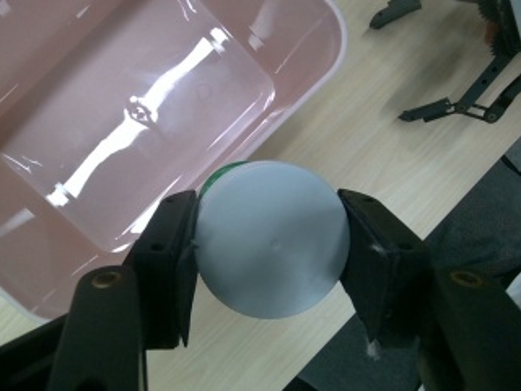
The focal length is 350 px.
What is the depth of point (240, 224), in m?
0.09
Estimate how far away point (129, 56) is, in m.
0.28
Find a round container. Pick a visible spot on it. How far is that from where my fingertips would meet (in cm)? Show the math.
Where the fingertips would meet: at (263, 219), depth ≈ 11.4 cm
Round container: at (271, 220), depth ≈ 8.9 cm
Ahead = object depth - fingertip depth = 8.9 - 11.4 = -2.5 cm
Right of the fingertips ≈ 0.0 cm
Down from the fingertips ≈ -0.1 cm
Total distance = sqrt(ahead^2 + right^2 + down^2) = sqrt((-2.5)^2 + 0.0^2 + (-0.1)^2) = 2.5 cm
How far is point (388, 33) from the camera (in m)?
0.32
